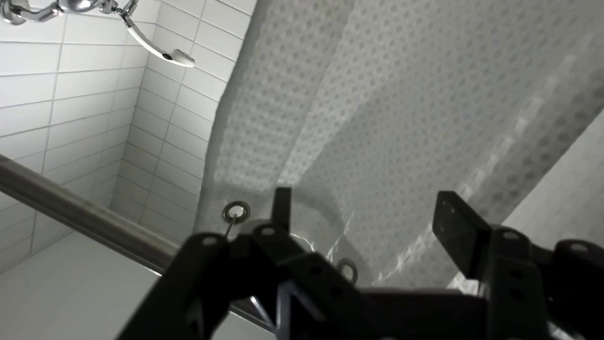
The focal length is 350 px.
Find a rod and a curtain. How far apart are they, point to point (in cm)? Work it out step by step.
Rod: at (90, 216), depth: about 27.6 cm
Curtain: at (401, 118), depth: about 22.7 cm
Difference across the image: about 24.4 cm
Depth difference = 27.6 - 22.7 = 4.9 cm
Total distance = sqrt(difference across the image^2 + depth difference^2) = sqrt(24.4^2 + 4.9^2) = 24.9 cm
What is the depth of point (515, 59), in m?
0.186
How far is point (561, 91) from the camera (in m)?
0.168
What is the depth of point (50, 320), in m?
0.979
